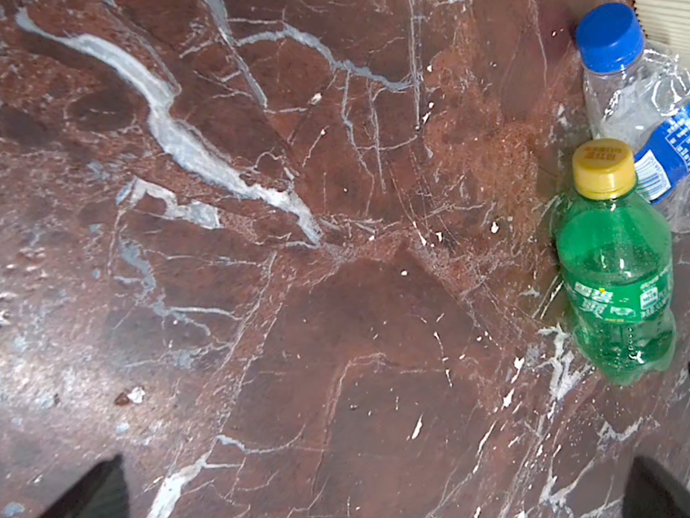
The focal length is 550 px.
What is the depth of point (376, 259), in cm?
25.2
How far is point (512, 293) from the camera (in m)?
0.329
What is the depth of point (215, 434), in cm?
22.2
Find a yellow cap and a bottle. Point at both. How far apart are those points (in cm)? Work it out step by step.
Yellow cap: pixel (602, 161), depth ≈ 28.4 cm
Bottle: pixel (646, 100), depth ≈ 30.3 cm
Offset across the image ≈ 4.6 cm
Depth offset = 30.3 - 28.4 = 1.9 cm
Straight-line distance = √(offset across the image² + depth offset²) = √(4.6² + 1.9²) = 5.0 cm
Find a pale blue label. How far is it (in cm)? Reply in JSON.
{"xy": [683, 141], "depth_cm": 31.6}
